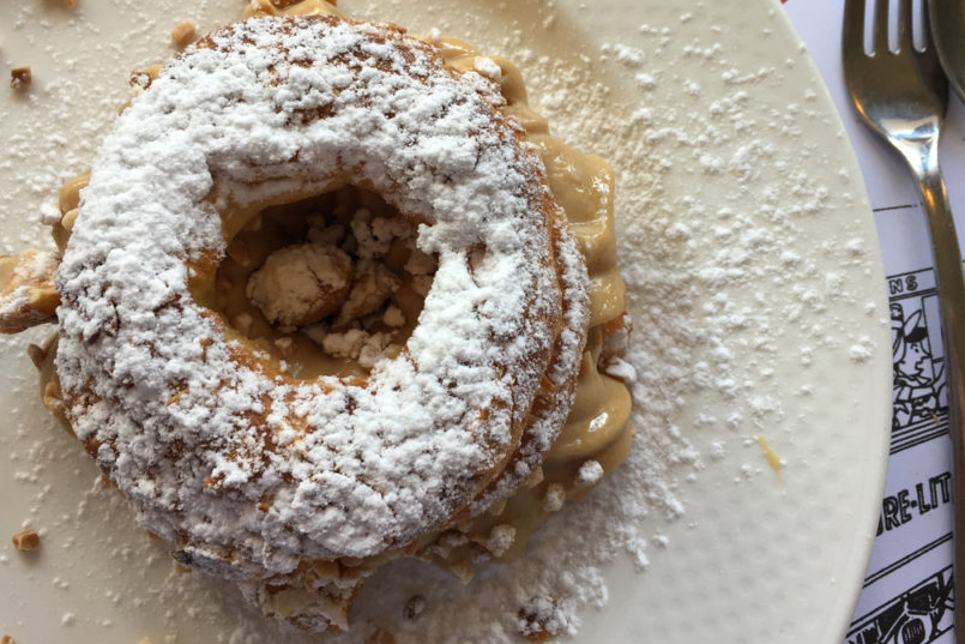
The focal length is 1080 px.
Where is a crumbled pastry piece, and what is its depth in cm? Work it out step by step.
Location: (301, 284)
Endpoints: (251, 301), (351, 265)
Span in pixels = √((351 - 251)² + (301 - 265)²) = 106 px
Real span ≈ 1.8 cm
Distance from the camera = focal length × real span / span in pixels = 1080 × 1.8 / 106 = 18.3 cm
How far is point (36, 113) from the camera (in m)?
0.205
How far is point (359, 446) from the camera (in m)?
0.158
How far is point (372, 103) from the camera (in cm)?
16.9
